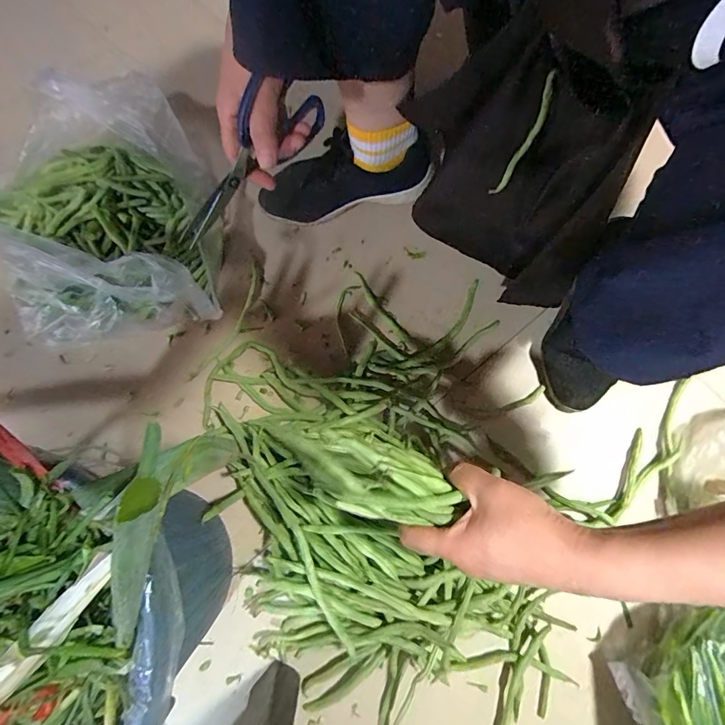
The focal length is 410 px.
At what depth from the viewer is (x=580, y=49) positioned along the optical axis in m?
0.35

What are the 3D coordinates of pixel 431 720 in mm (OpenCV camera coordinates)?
(73, 379, 445)

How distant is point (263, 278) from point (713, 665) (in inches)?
24.86

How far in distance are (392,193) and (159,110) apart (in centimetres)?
29.6

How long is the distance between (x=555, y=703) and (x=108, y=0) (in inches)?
62.85

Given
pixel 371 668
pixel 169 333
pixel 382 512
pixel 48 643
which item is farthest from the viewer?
pixel 169 333

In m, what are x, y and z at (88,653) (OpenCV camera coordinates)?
(-0.156, 0.166, 0.232)

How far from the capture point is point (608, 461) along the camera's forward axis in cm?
53.3

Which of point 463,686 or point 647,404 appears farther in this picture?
point 647,404

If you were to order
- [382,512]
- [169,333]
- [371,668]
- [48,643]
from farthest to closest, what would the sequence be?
[169,333]
[371,668]
[382,512]
[48,643]

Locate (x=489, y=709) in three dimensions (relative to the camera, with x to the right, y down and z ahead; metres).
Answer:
(0.135, 0.370, 0.450)

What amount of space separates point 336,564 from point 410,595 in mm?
88

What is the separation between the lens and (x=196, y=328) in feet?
1.79

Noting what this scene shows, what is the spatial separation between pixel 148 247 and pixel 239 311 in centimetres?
13.6

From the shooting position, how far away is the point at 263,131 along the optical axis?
1.110ft

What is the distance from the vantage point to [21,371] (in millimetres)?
524

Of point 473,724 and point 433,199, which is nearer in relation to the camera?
point 473,724

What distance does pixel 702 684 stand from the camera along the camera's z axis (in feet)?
1.28

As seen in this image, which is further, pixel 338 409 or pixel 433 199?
pixel 433 199

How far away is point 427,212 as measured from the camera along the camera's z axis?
582 millimetres

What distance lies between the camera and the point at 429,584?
0.43 m

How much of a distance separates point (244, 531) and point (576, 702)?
0.41 m

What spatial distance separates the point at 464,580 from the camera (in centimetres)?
42.3
